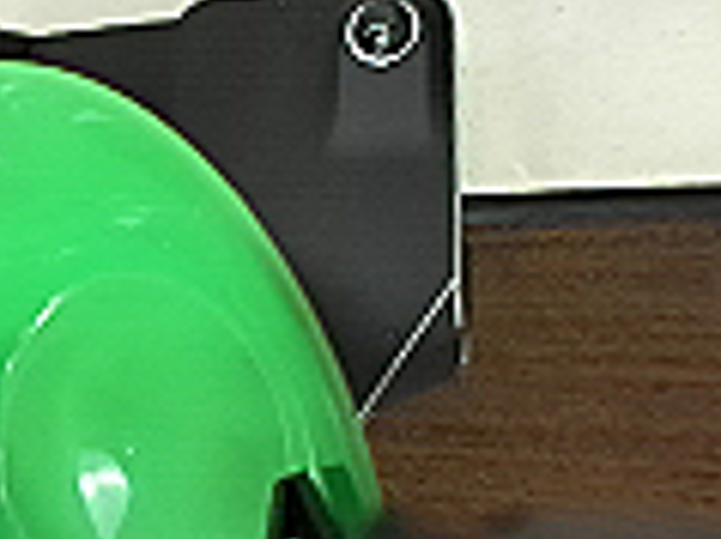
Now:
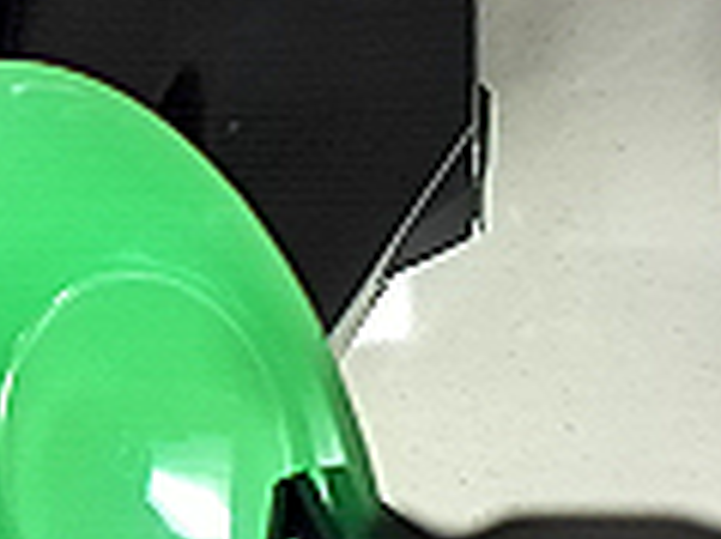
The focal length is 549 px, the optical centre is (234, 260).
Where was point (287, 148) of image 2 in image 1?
hidden
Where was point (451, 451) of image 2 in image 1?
out of view
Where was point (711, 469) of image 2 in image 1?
out of view
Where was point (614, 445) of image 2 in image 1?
out of view
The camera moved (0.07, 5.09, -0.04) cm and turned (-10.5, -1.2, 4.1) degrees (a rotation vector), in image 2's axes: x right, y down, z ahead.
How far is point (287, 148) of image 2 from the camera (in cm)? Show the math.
In image 1: hidden, so can't triangulate
Depth ≈ 40.3 cm
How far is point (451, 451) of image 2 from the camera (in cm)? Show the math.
In image 1: out of view, so can't triangulate
Depth ≈ 68.5 cm
